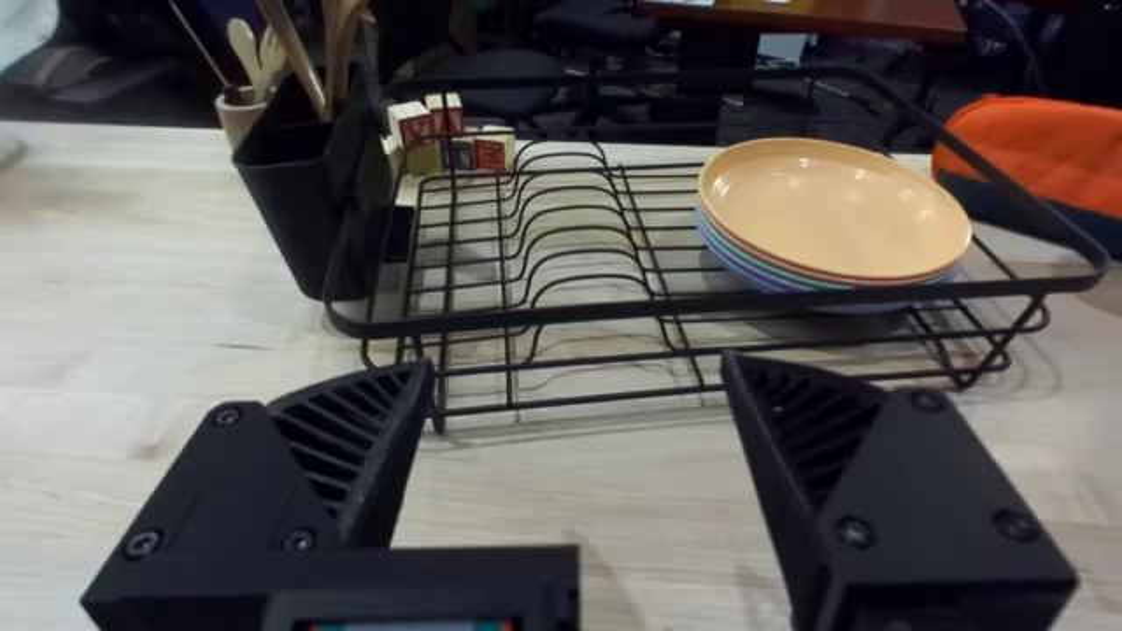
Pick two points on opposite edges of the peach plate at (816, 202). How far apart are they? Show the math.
Actual size: about 17.4 cm
Edges: (700, 185), (970, 237)
Size in the image = sqrt((970 - 700)^2 + (237 - 185)^2) = 275 px
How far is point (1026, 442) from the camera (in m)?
0.36
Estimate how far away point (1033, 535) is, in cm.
11.1
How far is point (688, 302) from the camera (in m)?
0.31
